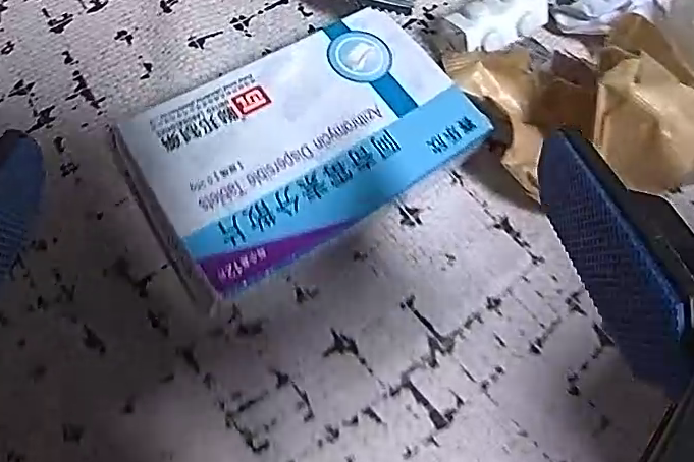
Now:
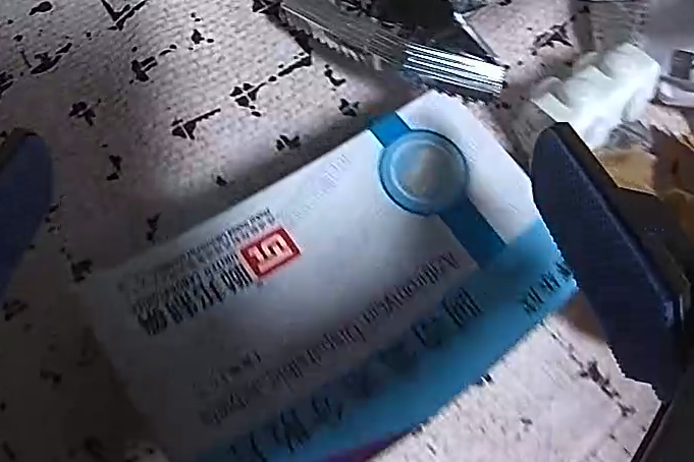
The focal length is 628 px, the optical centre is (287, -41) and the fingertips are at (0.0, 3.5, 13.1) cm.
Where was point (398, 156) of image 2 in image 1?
[341, 46]
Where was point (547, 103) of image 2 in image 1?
[454, 17]
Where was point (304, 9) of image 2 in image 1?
out of view
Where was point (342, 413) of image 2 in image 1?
[297, 206]
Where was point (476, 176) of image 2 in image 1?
[397, 61]
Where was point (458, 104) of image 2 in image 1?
[385, 15]
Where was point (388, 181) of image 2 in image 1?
[333, 61]
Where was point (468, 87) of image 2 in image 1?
[392, 3]
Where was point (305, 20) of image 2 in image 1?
out of view
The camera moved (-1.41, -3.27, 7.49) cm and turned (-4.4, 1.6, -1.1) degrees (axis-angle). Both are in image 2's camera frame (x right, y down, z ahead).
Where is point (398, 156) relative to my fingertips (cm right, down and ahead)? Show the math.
Same point in image 1: (341, 46)
Lens distortion: small
With the camera's turn undone = (341, 46) rotated by (4.4, -1.6, 1.1) degrees = (322, -2)
Disparity in y = -2 - 156 = -158 px
Pixels from centre = -2 - (-41) = 39 px
Depth = (focal length × move down - pixels from centre × move ahead) / disparity = (628 × (-3.27) - 39 × 7.49) / (-158) = (-2053.56 - 292.11) / (-158) = -2345.67 / (-158) = 14.8 cm
Right of the camera ≈ 2.8 cm
Down from the camera ≈ 4.9 cm
From the fingertips = (right, down, depth) - fingertips = (2.8, 4.9, 14.8) - (0.0, 3.5, 13.1) = (2.8, 1.4, 1.7) cm
Between the fingers? maybe
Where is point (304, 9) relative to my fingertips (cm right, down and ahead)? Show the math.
Same point in image 1: out of view, so can't triangulate
Depth ≈ 17.4 cm
Right of the camera = (x - centre x) × depth / focal length = (304 - 287) × 17.4 / 628 = 0.5 cm
Down from the camera = (y - centre y) × depth / focal length = (9 - (-41)) × 17.4 / 628 = 1.4 cm
From the fingertips = (right, down, depth) - fingertips = (0.5, 1.4, 17.4) - (0.0, 3.5, 13.1) = (0.5, -2.1, 4.3) cm
Between the fingers? no
